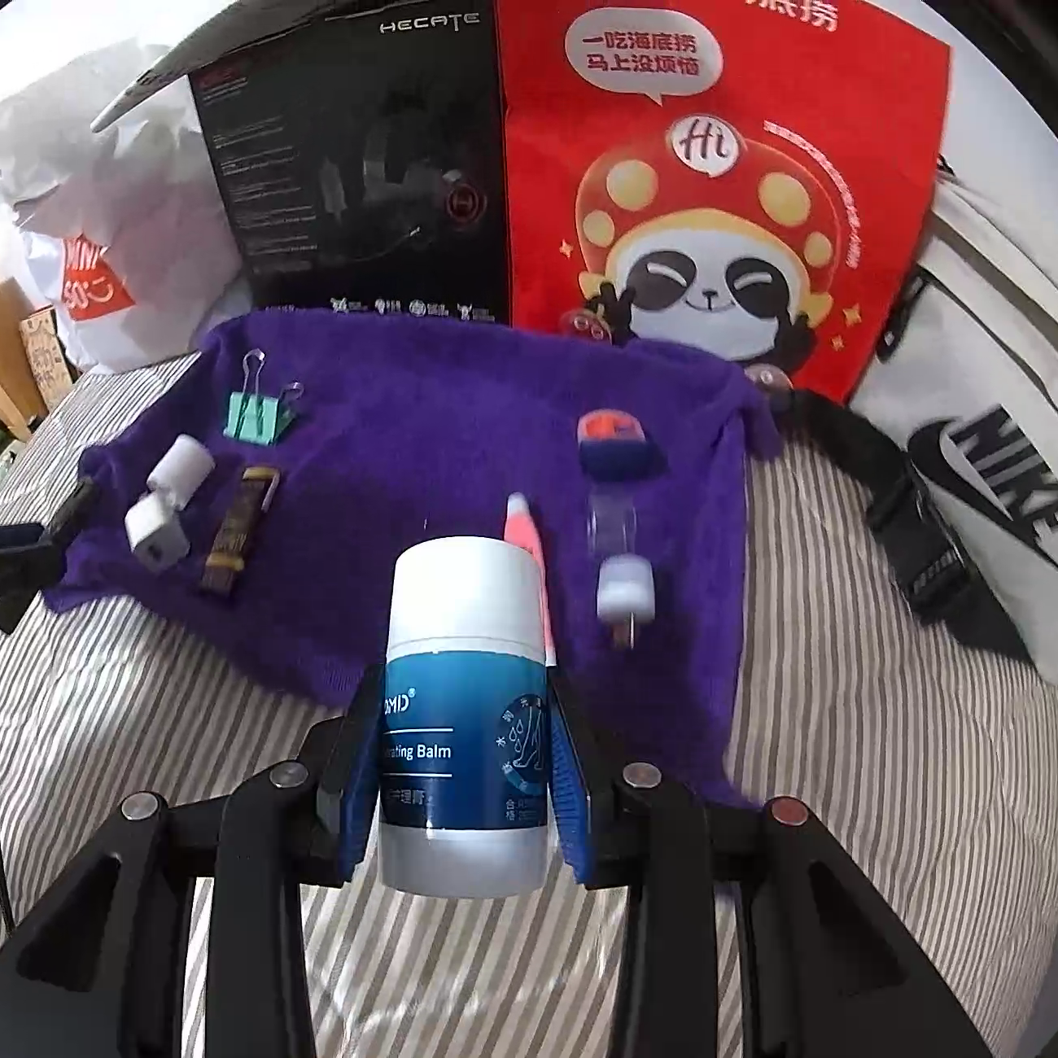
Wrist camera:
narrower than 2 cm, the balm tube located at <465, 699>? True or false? False
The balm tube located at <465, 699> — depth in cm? 9.2 cm
